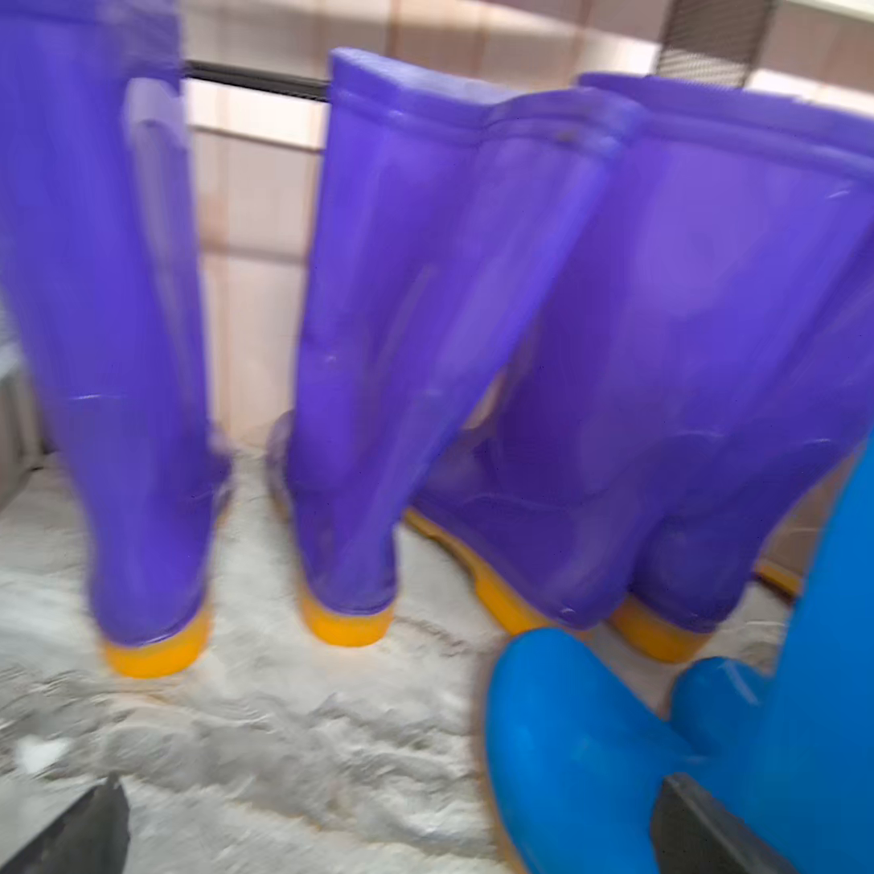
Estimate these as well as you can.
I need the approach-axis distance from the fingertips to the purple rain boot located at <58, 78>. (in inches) 4.2 in more.
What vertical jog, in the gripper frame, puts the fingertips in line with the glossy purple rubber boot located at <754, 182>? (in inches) You'd move 3.7 in up.
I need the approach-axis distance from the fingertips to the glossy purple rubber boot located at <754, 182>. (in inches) 6.8 in more.
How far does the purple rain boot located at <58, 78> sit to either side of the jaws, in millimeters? It's 86 mm left.
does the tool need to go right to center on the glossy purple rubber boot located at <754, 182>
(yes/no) yes
